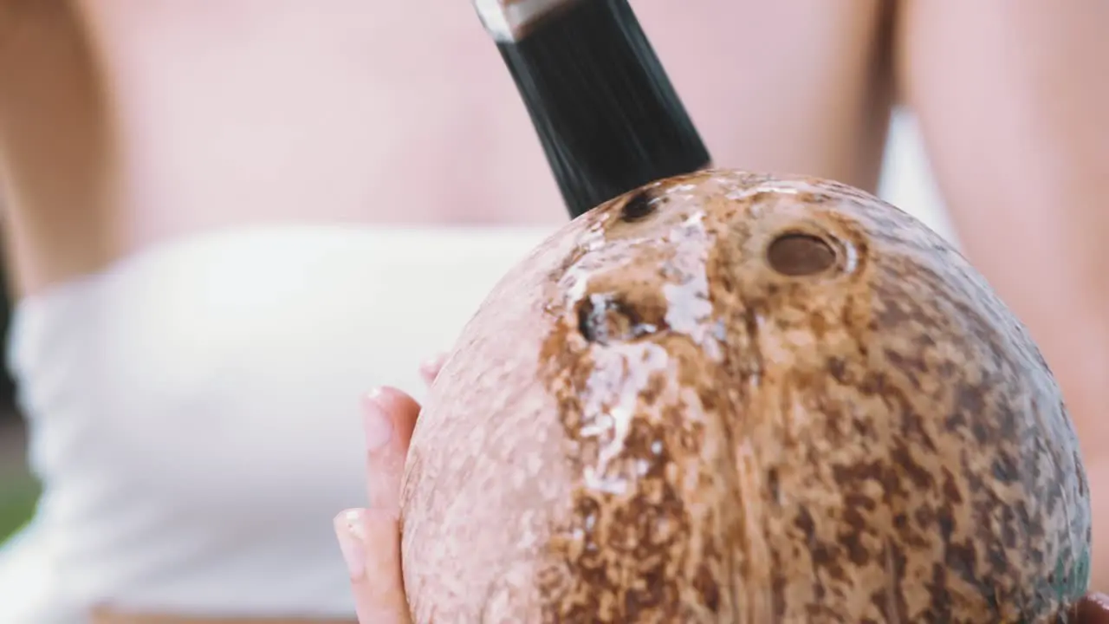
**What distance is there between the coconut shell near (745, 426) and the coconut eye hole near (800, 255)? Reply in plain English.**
Around 3.7 centimetres.

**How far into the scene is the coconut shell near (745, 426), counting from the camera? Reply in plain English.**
The camera is 25.9 centimetres from the coconut shell near (745, 426).

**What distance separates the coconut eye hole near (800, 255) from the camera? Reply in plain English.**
About 27.9 centimetres.

